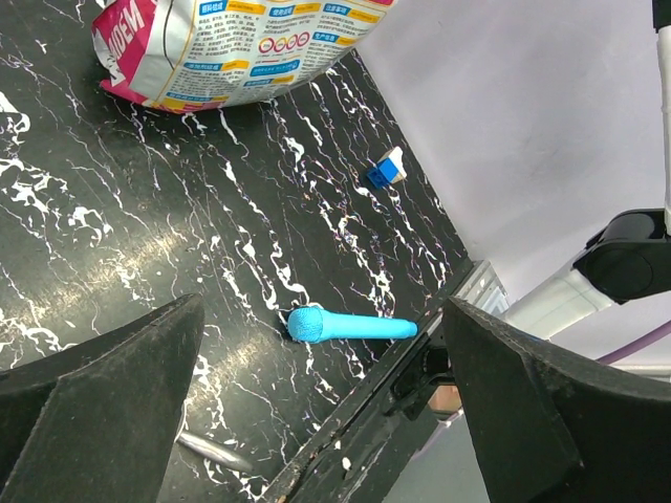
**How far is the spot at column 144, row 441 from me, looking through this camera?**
The camera is 10.2 centimeters from the spot at column 144, row 441.

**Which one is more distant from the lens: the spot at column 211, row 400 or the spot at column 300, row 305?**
The spot at column 300, row 305.

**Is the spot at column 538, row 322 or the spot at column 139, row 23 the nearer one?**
It looks like the spot at column 139, row 23 is nearer.

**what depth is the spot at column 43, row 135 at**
The spot at column 43, row 135 sits about 43.5 centimeters away.

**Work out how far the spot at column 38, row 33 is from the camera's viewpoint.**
Depth: 45.4 centimeters.

